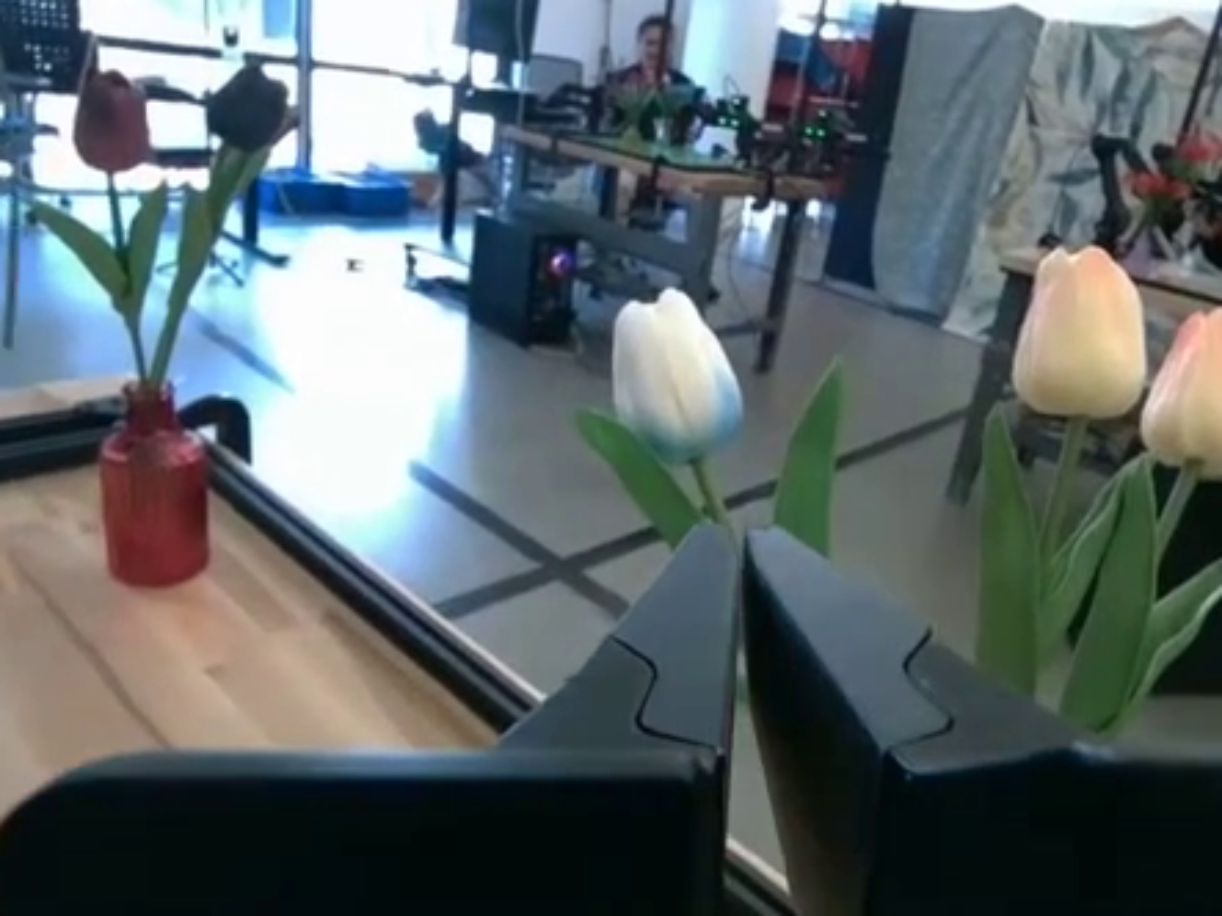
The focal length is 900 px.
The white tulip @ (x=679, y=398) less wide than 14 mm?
No
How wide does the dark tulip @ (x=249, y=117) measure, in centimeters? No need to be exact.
4 cm
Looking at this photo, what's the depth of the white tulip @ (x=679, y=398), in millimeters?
218 mm
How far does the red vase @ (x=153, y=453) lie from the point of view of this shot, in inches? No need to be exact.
21 in
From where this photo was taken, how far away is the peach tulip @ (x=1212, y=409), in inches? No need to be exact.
10 in
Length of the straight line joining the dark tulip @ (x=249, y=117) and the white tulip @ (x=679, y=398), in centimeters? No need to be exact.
37 cm
